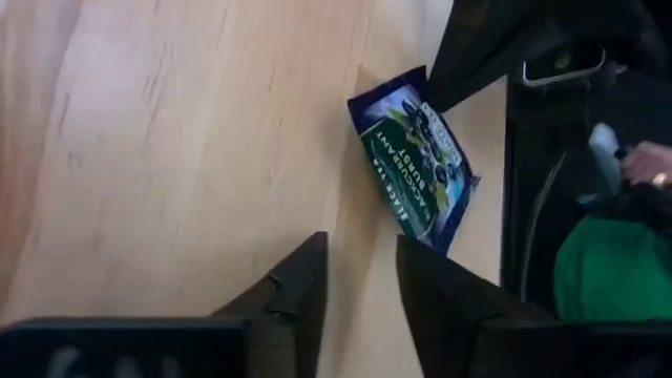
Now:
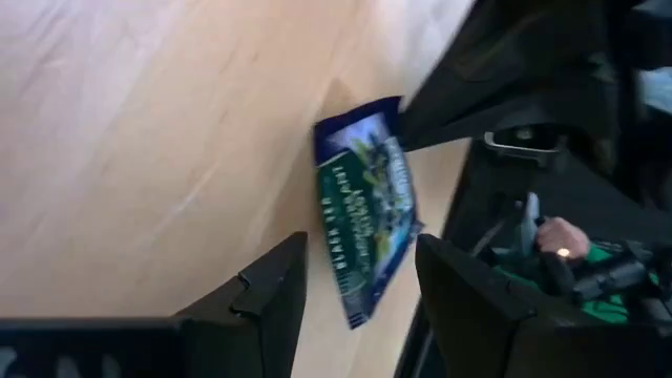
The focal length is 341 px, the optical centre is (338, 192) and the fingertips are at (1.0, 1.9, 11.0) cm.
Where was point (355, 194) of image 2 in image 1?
[401, 154]
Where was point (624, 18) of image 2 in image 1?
out of view
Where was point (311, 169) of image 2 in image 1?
[358, 139]
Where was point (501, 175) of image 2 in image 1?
[546, 112]
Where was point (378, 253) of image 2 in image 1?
[437, 204]
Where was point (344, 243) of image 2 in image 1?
[401, 196]
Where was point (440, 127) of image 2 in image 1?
[466, 80]
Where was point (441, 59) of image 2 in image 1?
[449, 18]
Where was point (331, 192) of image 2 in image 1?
[378, 154]
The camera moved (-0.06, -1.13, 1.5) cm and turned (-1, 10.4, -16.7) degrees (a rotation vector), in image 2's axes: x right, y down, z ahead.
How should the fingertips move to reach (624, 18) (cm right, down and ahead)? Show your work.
In image 1: out of view, so can't triangulate
Estimated depth ≈ 10.5 cm
Right of the camera = (x - centre x) · depth / focal length = (624 - 338) · 10.5 / 341 = 8.8 cm
Down from the camera = (y - centre y) · depth / focal length = (18 - 192) · 10.5 / 341 = -5.4 cm
Offset = (right, down, depth) - fingertips = (8.8, -5.4, 10.5) - (1.0, 1.9, 11.0) = (7.8, -7.3, -0.5) cm
Would closing now pinch that exact spot? no
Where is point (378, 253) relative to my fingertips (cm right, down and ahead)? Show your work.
In image 1: (437, 204)
Lens distortion: small
With the camera's turn undone = (437, 204) rotated by (1, -10.4, 16.7) degrees = (367, 216)
Parallax in y = 216 - 253 = -37 px
Pixels from centre = 216 - 192 = 24 px
Depth = (focal length · move down - pixels from centre · move ahead) / parallax = (341 · (-1.13) - 24 · 1.5) / (-37) = (-385.33 - 36) / (-37) = -421.33 / (-37) = 11.4 cm
Right of the camera = (x - centre x) · depth / focal length = (378 - 338) · 11.4 / 341 = 1.3 cm
Down from the camera = (y - centre y) · depth / focal length = (253 - 192) · 11.4 / 341 = 2.0 cm
Offset = (right, down, depth) - fingertips = (1.3, 2.0, 11.4) - (1.0, 1.9, 11.0) = (0.3, 0.1, 0.4) cm
Would closing now pinch that exact spot? yes
